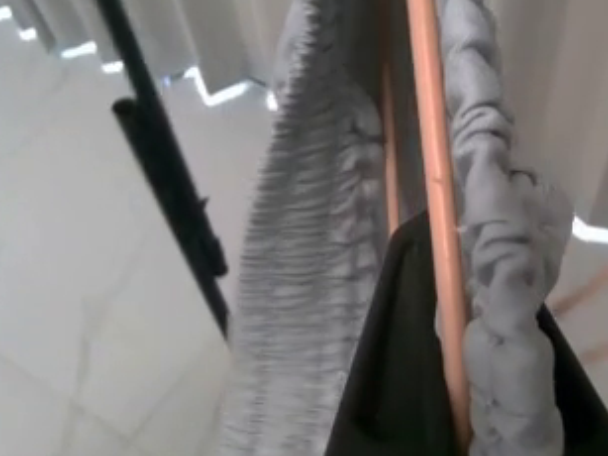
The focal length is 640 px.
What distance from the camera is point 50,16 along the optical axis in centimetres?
190.8

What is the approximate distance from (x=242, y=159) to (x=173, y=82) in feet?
1.227

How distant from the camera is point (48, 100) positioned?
6.028 feet

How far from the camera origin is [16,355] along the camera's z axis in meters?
1.348

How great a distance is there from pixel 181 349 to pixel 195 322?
6.6 cm

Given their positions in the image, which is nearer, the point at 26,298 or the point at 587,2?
the point at 587,2

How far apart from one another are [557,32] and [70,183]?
1165mm

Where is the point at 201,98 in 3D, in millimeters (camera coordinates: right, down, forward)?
(-272, -347, 1796)

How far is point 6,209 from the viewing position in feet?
5.277

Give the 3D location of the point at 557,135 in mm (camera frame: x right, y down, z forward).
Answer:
(509, -188, 1249)

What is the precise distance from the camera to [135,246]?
1.488m

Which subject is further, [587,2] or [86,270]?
[86,270]

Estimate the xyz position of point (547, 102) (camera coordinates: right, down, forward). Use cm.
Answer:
(47.0, -24.5, 120.5)

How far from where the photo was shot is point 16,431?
124.5 centimetres

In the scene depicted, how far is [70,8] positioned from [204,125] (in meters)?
0.509

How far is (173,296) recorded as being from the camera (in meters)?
1.394

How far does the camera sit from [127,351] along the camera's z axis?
52.09 inches

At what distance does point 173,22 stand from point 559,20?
99.9 cm

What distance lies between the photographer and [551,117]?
1226 millimetres

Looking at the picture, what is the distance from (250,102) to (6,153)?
62.1 cm
